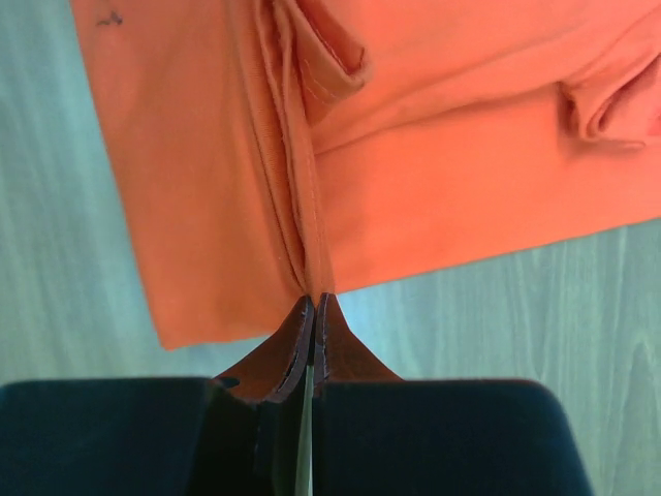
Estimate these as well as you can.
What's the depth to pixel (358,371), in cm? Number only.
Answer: 8.0
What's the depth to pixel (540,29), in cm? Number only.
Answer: 20.7
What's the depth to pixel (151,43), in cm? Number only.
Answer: 19.2
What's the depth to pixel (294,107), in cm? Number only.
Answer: 16.7
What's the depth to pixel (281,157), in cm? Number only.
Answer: 18.0
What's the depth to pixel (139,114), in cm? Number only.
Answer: 19.9
